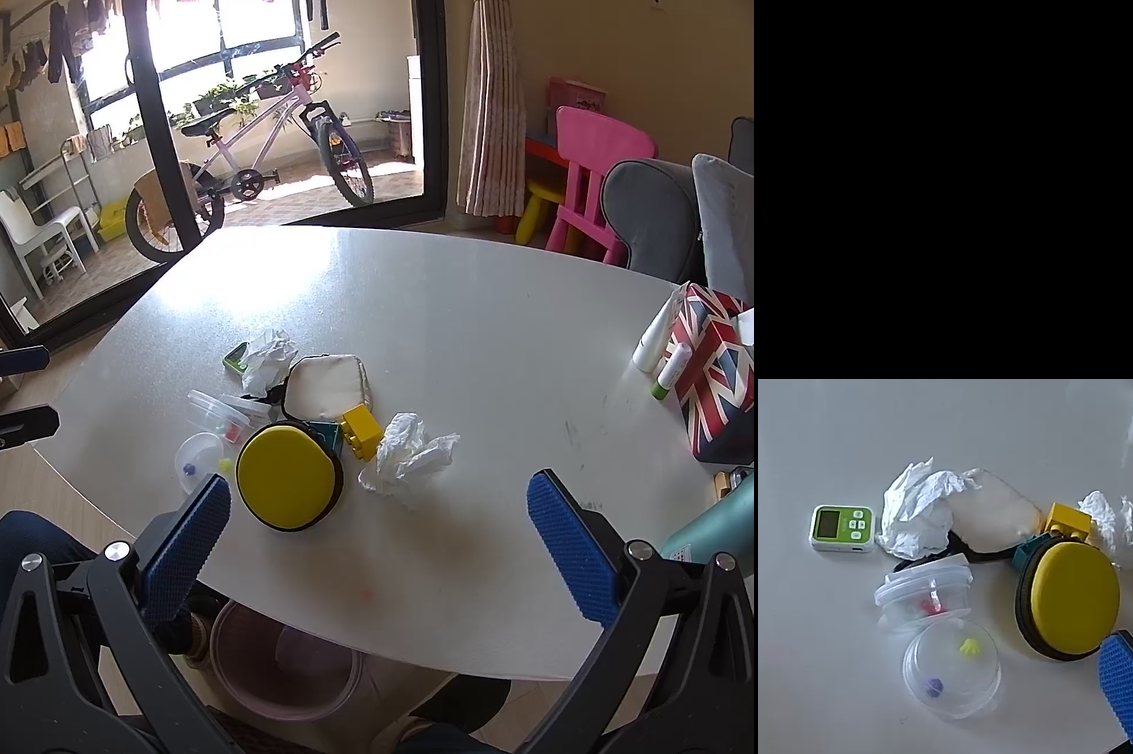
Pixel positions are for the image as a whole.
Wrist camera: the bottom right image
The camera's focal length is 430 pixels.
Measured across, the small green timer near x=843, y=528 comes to 0.046m.
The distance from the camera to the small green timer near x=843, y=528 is 0.311m.
